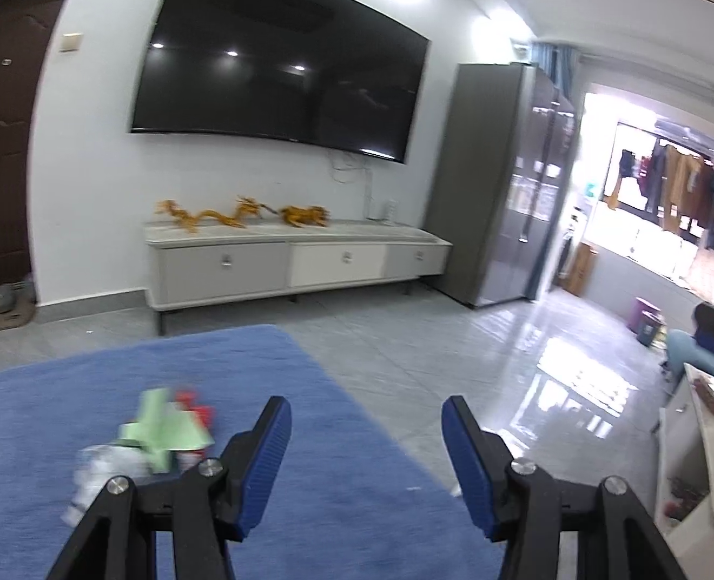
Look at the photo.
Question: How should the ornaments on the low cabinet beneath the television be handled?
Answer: Gently, supporting the main body.

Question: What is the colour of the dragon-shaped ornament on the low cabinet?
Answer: The dragon-shaped ornament is golden yellow.

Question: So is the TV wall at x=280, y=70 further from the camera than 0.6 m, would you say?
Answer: Yes.

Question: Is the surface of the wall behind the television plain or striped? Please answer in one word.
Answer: Plain

